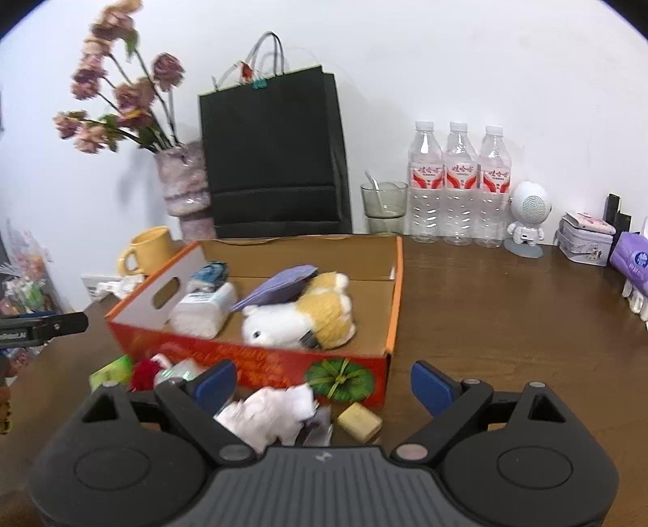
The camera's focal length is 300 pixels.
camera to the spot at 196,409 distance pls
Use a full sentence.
The camera is separated from the spot at 196,409 by 7.1 cm.
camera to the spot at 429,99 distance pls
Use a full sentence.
The camera is separated from the spot at 429,99 by 44.6 cm.
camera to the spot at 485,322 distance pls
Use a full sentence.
The camera is separated from the spot at 485,322 by 34.1 cm.
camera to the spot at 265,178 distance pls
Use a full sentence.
The camera is separated from the spot at 265,178 by 50.2 cm.
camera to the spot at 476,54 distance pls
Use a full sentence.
The camera is separated from the spot at 476,54 by 36.4 cm.
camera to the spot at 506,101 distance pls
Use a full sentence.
The camera is separated from the spot at 506,101 by 39.8 cm.
